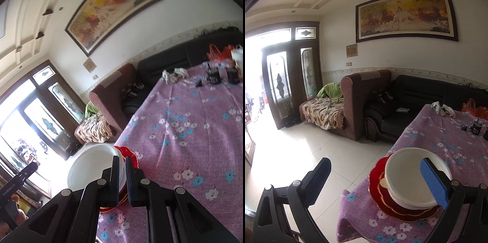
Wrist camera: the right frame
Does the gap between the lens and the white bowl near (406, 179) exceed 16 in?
No.
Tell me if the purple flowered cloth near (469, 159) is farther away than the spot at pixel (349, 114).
No.
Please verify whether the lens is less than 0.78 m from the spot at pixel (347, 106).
No.
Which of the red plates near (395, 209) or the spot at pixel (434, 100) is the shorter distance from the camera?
The red plates near (395, 209).
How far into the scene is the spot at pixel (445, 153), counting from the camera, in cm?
35.6 cm.
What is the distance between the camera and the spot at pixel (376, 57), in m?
1.947 m.
